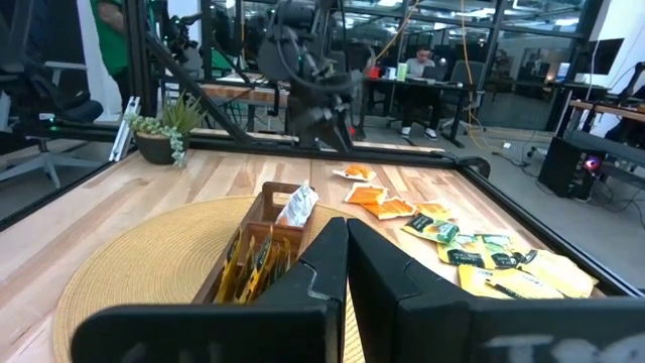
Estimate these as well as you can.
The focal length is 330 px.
Is the seated person seen at (421, 62) more distant from the camera than 8 ft?
[A] Yes
[B] No
A
Find the depth of the spot at pixel (90, 111).
[A] 2 ft
[B] 1 ft
[C] 7 ft
[D] 3 ft
C
From this vantage point, how far off is the benches seen at (237, 92)?
[A] 11 ft
[B] 15 ft
[C] 5 ft
[D] 8 ft
C
Tell me which of the spot at pixel (54, 48) and the spot at pixel (380, 129) is more distant from the lens.
[A] the spot at pixel (380, 129)
[B] the spot at pixel (54, 48)
A
